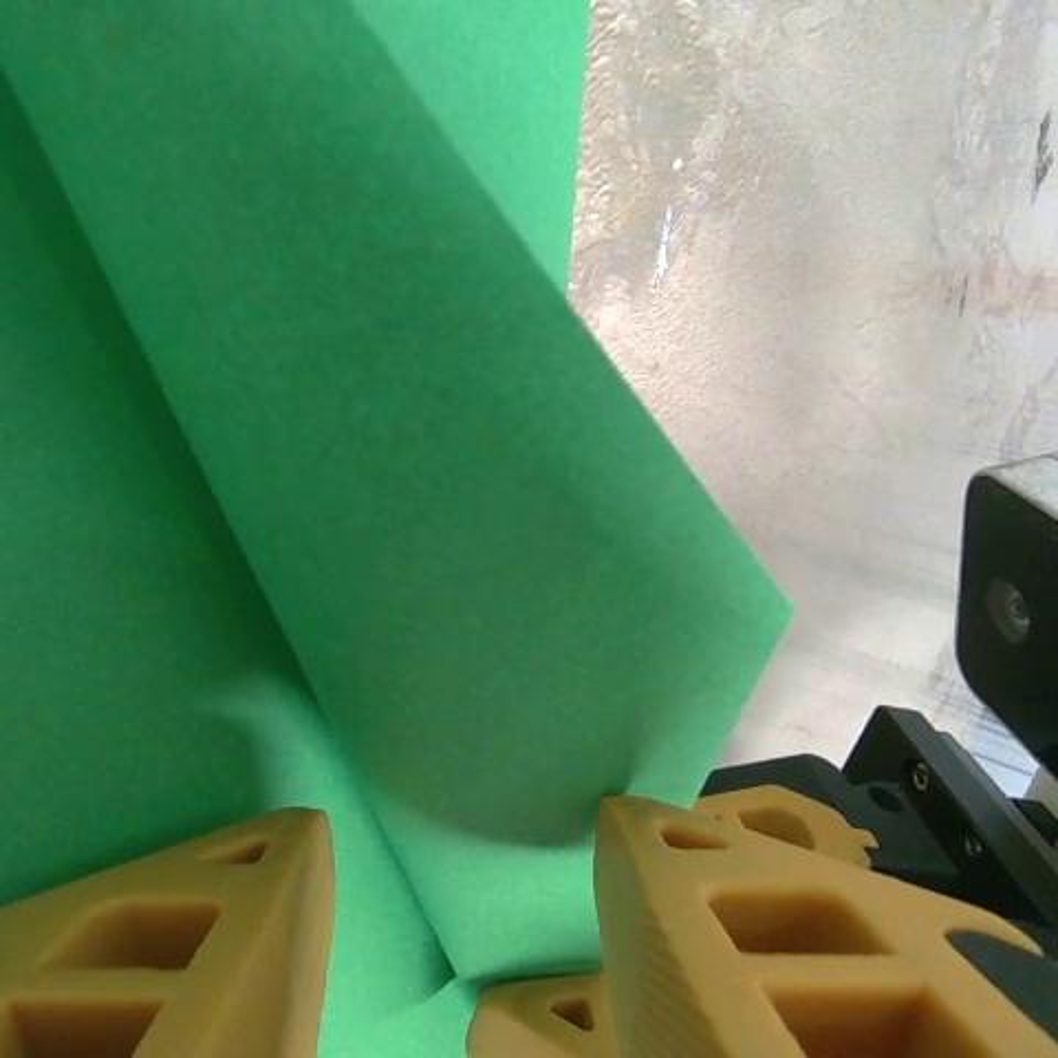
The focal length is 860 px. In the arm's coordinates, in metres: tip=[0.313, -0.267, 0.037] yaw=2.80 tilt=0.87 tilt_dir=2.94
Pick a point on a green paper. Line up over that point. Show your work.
Green paper: at (530, 618)
Where the gripper would land: (416, 812)
Error right in the image ≈ 0.005 m
Error up in the image ≈ 0.026 m
Image right, in the arm's axes = (cos(yaw), sin(yaw)) = (cos(2.80), sin(2.80)) = (-0.942, 0.335)
Image up, in the arm's axes = (-sin(yaw), cos(yaw)) = (-0.335, -0.942)
Move = error right · image right + error up · image up = 0.005 · (-0.942, 0.335) + 0.026 · (-0.335, -0.942) = (-0.013, -0.023) m
New position = tip + move = (0.313, -0.267) + (-0.013, -0.023) = (0.300, -0.290) m
Length of the move = √((-0.013)² + (-0.023)²) = 0.026 m
Lined up to begin with (within 0.02 m)? 0.026 ≥ 0.02, so no
